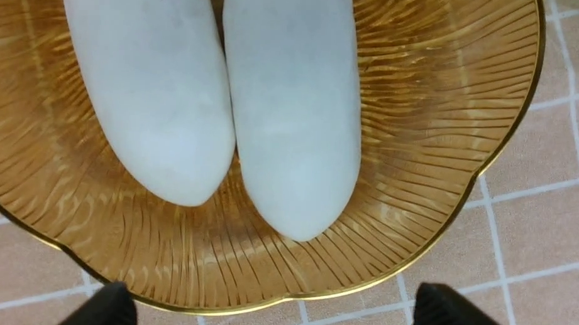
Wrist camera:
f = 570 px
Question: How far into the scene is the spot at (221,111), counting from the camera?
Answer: 22.2 cm.

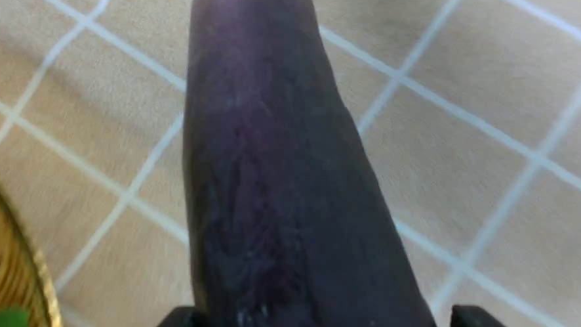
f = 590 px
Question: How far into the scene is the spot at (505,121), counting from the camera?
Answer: 16.5 cm.

